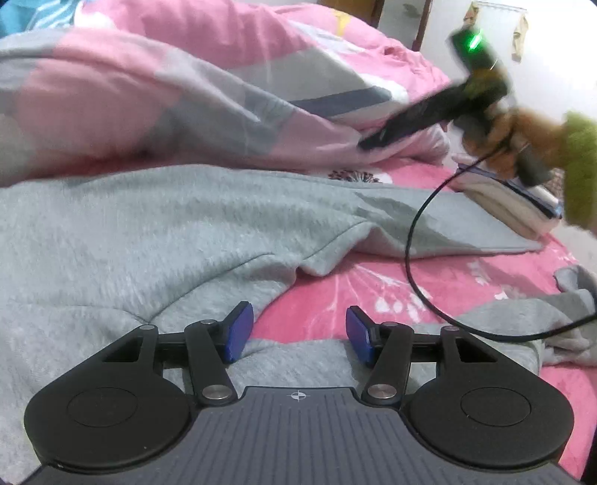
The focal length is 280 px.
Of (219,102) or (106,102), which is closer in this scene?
(106,102)

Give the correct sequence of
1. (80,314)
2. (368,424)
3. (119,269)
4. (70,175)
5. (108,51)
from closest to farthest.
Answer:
(368,424) < (80,314) < (119,269) < (108,51) < (70,175)

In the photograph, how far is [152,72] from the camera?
0.23 metres

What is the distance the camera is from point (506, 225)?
549 millimetres

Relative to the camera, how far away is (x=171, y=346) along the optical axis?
0.09m

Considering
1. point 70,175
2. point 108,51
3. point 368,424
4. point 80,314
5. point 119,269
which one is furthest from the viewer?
point 70,175

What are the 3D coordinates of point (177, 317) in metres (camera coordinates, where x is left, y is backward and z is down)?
(0.072, -0.147, 0.041)

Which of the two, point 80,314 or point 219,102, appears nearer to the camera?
point 80,314

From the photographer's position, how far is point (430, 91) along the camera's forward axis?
0.60 metres

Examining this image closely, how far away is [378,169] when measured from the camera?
55.0 centimetres

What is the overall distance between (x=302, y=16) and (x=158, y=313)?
1.803 ft

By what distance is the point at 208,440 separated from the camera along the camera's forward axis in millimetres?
47

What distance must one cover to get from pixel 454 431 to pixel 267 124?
1.180ft

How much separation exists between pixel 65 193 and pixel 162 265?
16.2 cm

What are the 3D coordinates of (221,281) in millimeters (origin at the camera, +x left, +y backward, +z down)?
(52, -178, 23)

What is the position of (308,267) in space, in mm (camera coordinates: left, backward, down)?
(-5, -209, 16)

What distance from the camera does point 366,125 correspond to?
442 mm

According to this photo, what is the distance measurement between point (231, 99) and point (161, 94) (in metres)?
0.09

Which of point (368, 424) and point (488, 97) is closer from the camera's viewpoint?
point (368, 424)

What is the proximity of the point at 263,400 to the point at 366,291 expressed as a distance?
16.6cm

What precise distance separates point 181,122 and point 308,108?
17.1 cm

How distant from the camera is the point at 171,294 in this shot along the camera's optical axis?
0.15 meters

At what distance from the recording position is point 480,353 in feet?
0.25
